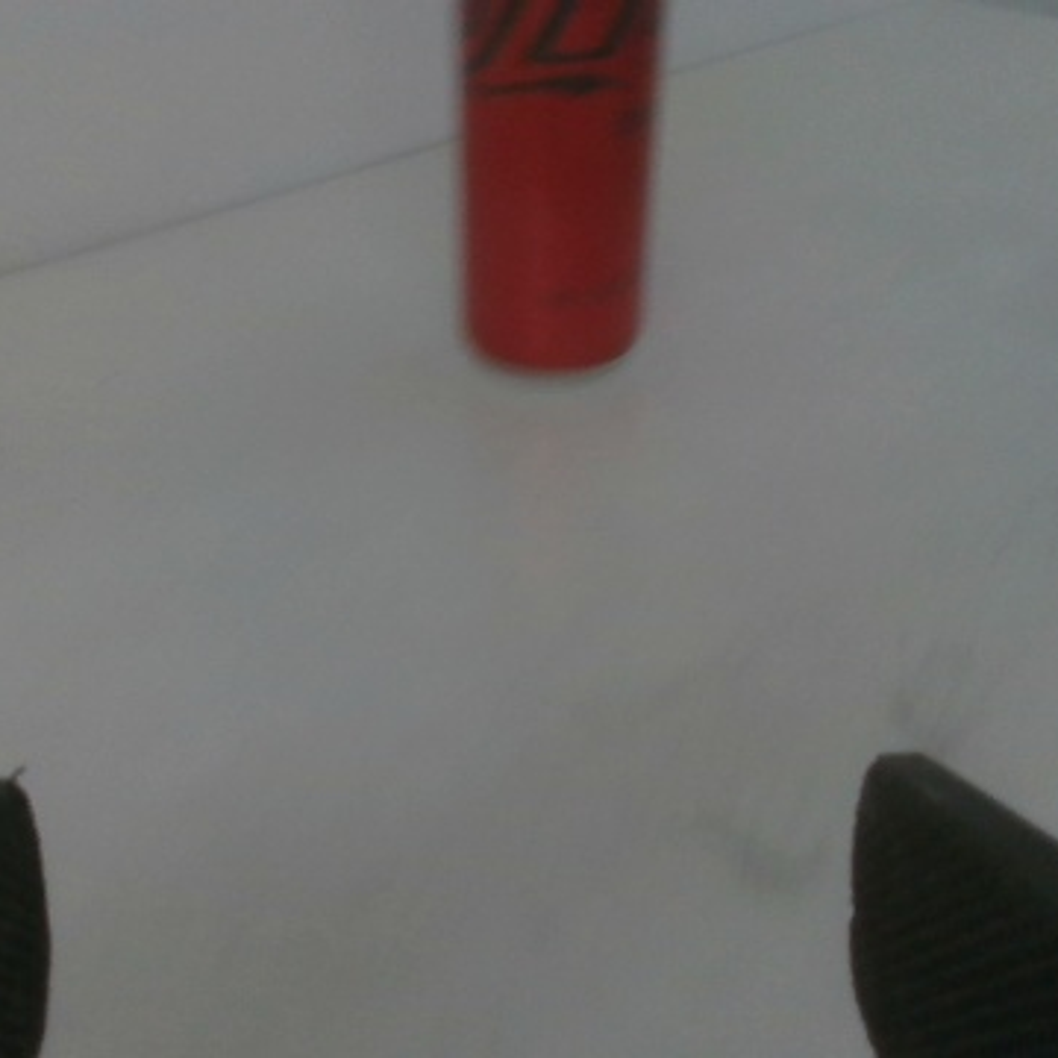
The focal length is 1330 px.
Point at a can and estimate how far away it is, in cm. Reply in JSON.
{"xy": [556, 177], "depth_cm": 36.2}
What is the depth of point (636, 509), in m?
0.35
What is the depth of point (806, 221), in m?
0.49
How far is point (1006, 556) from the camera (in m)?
0.32
